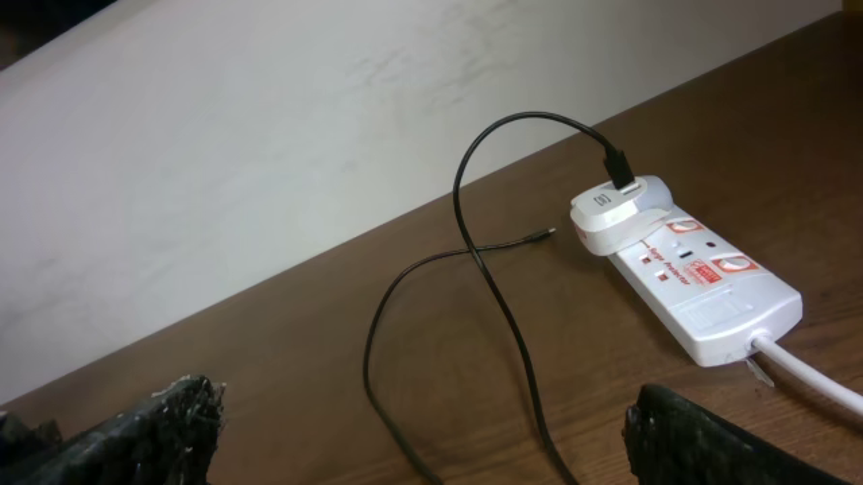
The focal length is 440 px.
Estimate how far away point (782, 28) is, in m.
0.558
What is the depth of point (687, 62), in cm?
56.8
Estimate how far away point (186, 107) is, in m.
0.546
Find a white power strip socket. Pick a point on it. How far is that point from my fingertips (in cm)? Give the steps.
Where the fingertips would meet: at (426, 402), depth ≈ 9.5 cm
White power strip socket: at (723, 303), depth ≈ 25.4 cm
Ahead = object depth - fingertip depth = 25.4 - 9.5 = 15.9 cm
Right of the fingertips ≈ 17.3 cm
Down from the fingertips ≈ 0.2 cm
Distance = sqrt(ahead^2 + right^2 + down^2) = sqrt(15.9^2 + 17.3^2 + 0.2^2) = 23.5 cm
